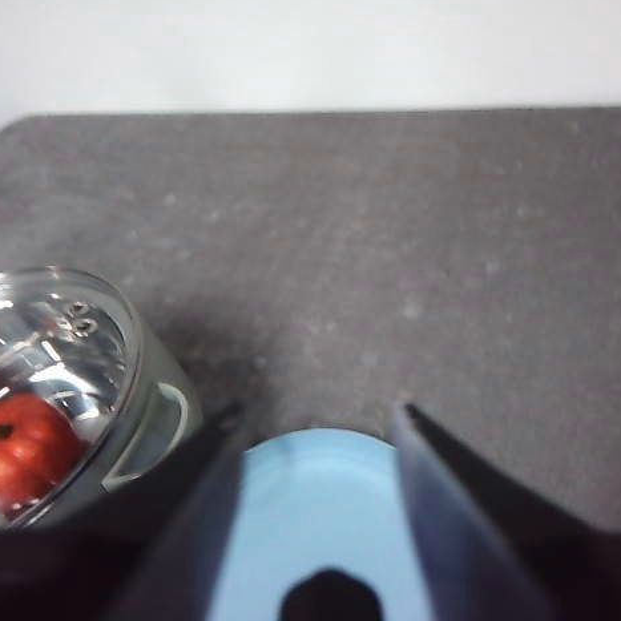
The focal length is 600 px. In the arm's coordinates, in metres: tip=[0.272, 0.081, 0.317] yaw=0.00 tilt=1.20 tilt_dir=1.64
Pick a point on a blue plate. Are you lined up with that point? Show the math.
Blue plate: at (311, 516)
Where the gripper would land if it went straight down: below the picture
Gap right in the picture ≈ -0.054 m
Gap up in the picture ≈ 0.129 m
Picture right, in the arm's axes = (cos(yaw), sin(yaw)) = (cos(0.00), sin(0.00)) = (1.000, 0.000)
Picture up, in the arm's axes = (-sin(yaw), cos(yaw)) = (0.000, 1.000)
Move = gap right * picture right + gap up * picture up = -0.054 * (1.000, 0.000) + 0.129 * (0.000, 1.000) = (-0.054, 0.129) m
New position = tip + move = (0.272, 0.081) + (-0.054, 0.129) = (0.218, 0.210) m
Distance to move = sqrt((-0.054)^2 + 0.129^2) = 0.140 m
Lined up (within 0.02 m)? 0.140 >= 0.02, so no
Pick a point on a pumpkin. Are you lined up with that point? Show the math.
Pumpkin: at (12, 451)
Where the gripper would land if it went straight down: below the picture
Gap right in the picture ≈ -0.241 m
Gap up in the picture ≈ 0.145 m
Picture right, in the arm's axes = (cos(yaw), sin(yaw)) = (cos(0.00), sin(0.00)) = (1.000, 0.000)
Picture up, in the arm's axes = (-sin(yaw), cos(yaw)) = (0.000, 1.000)
Move = gap right * picture right + gap up * picture up = -0.241 * (1.000, 0.000) + 0.145 * (0.000, 1.000) = (-0.241, 0.145) m
New position = tip + move = (0.272, 0.081) + (-0.241, 0.145) = (0.031, 0.226) m
Distance to move = sqrt((-0.241)^2 + 0.145^2) = 0.281 m
Lined up (within 0.02 m)? 0.281 >= 0.02, so no
